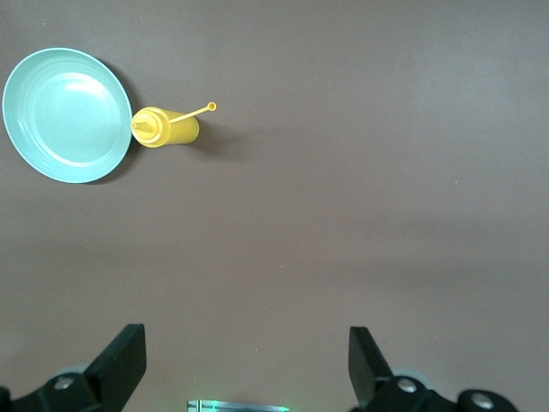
Q1. I'd like the distance from the camera to the spot at pixel (462, 388). Report lengths in centimeters.
A1. 64.5 cm

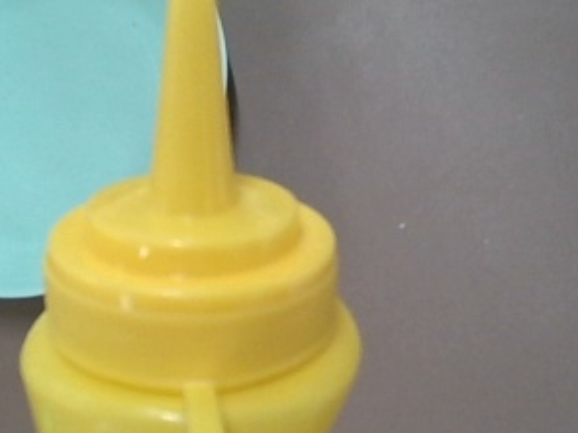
Q2. I'd like the distance from the camera to the spot at pixel (187, 414). Report lengths in centimeters.
A2. 9.2 cm

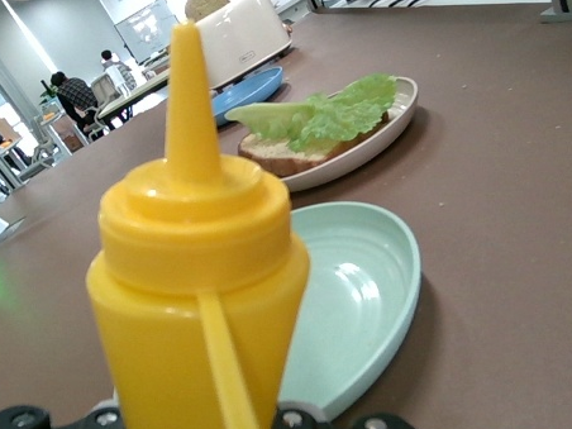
Q3. I'd like the distance from the camera to the spot at pixel (262, 115). Report lengths in centimeters.
A3. 50.7 cm

